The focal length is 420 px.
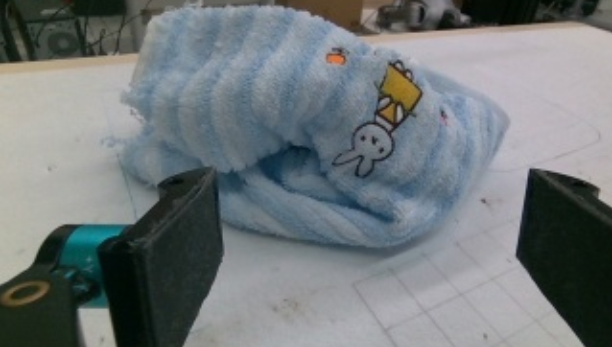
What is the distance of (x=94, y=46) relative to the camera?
69.77 inches

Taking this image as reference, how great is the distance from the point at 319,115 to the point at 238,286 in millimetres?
77

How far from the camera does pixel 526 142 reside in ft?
0.93

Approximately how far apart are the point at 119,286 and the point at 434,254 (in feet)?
0.51

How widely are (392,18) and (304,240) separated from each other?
2.57 metres

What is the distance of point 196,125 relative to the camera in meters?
0.18

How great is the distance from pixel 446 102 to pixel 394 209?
0.225ft

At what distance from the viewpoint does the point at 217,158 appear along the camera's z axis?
188 mm

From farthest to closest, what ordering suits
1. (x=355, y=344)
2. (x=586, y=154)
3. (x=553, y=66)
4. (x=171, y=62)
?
(x=553, y=66)
(x=586, y=154)
(x=171, y=62)
(x=355, y=344)

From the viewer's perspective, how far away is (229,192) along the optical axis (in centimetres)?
19.9

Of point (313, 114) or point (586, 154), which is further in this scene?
point (586, 154)

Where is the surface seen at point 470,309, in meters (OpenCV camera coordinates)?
(0.067, 0.056, 0.166)

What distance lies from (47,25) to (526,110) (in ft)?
4.82

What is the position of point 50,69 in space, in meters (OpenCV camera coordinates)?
(-0.192, -0.078, 0.325)

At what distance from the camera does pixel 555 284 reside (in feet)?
0.28

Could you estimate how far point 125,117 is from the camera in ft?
0.90

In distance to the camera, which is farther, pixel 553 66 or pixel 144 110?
pixel 553 66

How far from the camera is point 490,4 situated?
2627 mm

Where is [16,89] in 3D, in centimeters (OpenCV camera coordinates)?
(-19.7, -5.8, 29.4)

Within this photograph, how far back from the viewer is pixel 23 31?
1329mm

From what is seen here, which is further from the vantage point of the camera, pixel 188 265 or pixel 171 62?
pixel 171 62

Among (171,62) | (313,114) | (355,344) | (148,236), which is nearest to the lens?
(148,236)

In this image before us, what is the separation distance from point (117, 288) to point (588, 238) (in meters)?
0.08
